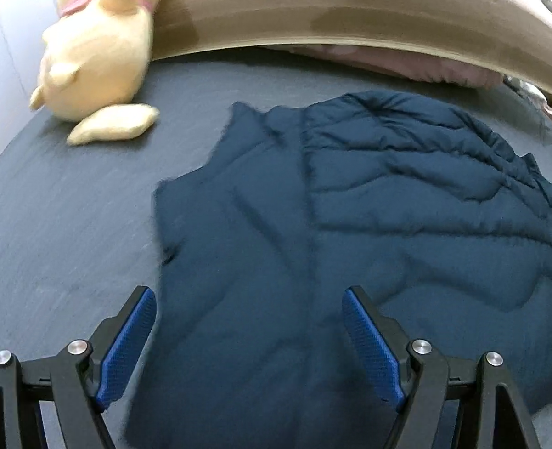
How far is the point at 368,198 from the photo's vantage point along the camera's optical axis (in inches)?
7.86

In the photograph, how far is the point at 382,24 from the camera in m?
0.344

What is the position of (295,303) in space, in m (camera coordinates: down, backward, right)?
(0.043, -0.149, 0.011)

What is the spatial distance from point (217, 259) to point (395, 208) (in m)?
0.127

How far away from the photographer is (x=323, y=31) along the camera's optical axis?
367mm

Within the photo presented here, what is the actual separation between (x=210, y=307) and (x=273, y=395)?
60 millimetres

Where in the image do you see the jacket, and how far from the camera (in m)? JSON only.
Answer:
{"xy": [363, 220], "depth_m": 0.187}

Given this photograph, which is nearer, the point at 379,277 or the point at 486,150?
the point at 379,277

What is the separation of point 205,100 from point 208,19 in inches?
6.01

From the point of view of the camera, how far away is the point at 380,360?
0.258ft

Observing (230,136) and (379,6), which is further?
(379,6)

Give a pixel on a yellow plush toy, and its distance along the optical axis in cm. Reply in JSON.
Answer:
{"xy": [101, 32], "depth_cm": 23.7}

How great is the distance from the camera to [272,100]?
14.53 inches

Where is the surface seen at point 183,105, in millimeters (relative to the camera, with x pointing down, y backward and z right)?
(-164, -349, -126)

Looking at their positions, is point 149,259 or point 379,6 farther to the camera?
point 379,6

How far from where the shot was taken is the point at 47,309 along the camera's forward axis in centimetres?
16.8

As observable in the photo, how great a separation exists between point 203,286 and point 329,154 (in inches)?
5.92

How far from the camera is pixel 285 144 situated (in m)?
0.254

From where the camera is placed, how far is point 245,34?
0.376 meters
